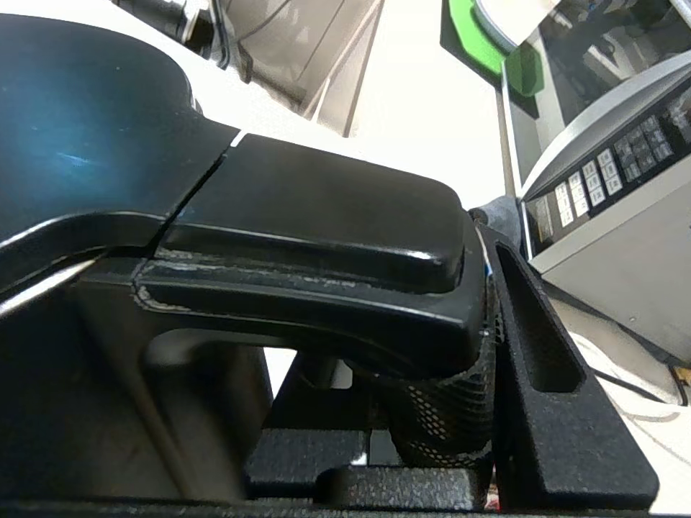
### Which has the larger distance to the camera, pixel <526, 83> or pixel <617, 47>?
Options: pixel <526, 83> | pixel <617, 47>
pixel <526, 83>

### Which has the larger distance to the camera, pixel <214, 295> or pixel <467, 170>?
Options: pixel <214, 295> | pixel <467, 170>
pixel <467, 170>

### Which has the larger distance to the camera, pixel <568, 209> or pixel <462, 92>?
Options: pixel <568, 209> | pixel <462, 92>
pixel <462, 92>

### What's the depth of pixel <94, 210> in this frame?
Options: 6.7 centimetres | 3.4 centimetres
6.7 centimetres

